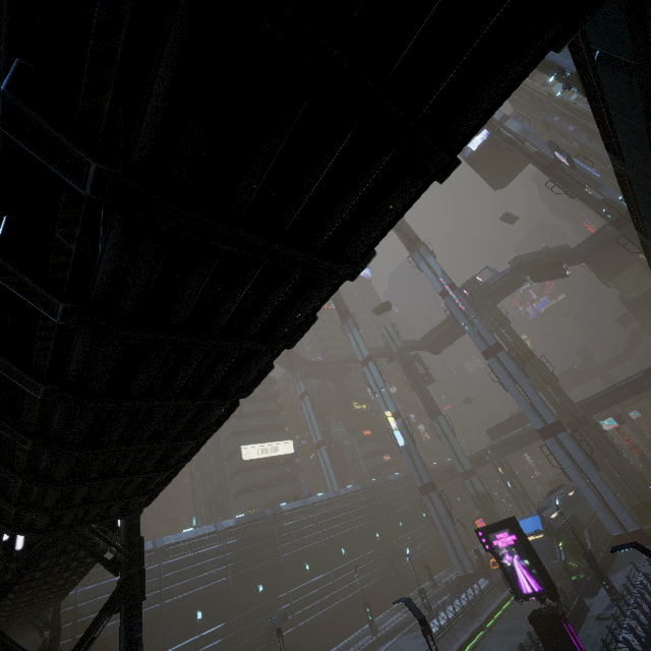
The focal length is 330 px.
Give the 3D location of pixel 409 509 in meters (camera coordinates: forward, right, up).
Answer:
(51.00, 13.15, -28.77)

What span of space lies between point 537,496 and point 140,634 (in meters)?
96.2

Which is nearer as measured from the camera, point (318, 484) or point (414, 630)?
point (414, 630)

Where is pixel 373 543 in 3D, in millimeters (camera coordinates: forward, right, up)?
(43531, 6462, -29180)

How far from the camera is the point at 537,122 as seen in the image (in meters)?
58.2

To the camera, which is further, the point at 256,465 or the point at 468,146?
the point at 256,465

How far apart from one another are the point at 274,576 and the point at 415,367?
34.6 meters

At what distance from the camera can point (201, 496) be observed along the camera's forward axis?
59.2m

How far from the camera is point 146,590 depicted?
27516 millimetres

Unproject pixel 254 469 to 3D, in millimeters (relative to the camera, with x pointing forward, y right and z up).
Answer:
(53906, -11708, -23837)

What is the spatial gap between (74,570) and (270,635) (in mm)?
28655

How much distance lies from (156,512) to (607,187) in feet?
273

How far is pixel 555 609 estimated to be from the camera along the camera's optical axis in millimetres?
15117

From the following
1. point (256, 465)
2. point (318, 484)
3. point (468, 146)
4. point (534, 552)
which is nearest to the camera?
point (534, 552)

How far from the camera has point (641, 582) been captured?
666 inches

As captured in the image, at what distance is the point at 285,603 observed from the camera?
108 feet

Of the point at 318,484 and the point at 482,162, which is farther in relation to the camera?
the point at 318,484

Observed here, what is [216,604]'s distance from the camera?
29797mm

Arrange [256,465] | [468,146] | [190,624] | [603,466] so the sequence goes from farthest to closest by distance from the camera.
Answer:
[256,465] → [468,146] → [603,466] → [190,624]

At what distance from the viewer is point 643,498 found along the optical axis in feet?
106

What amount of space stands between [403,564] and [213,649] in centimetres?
2640

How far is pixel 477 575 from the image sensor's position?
3328cm

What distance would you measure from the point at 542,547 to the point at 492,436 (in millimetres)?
32346
